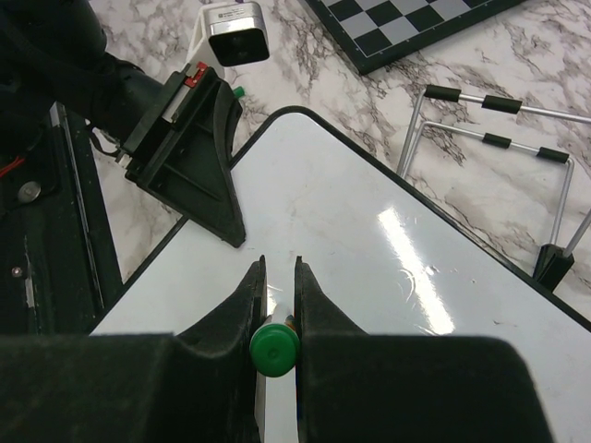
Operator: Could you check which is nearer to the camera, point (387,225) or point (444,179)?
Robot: Point (387,225)
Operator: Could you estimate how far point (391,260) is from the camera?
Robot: 0.253 m
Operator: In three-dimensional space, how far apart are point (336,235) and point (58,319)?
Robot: 0.314 m
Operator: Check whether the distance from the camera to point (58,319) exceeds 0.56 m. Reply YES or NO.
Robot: NO
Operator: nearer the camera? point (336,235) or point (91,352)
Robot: Point (91,352)
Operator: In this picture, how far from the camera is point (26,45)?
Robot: 0.226 m
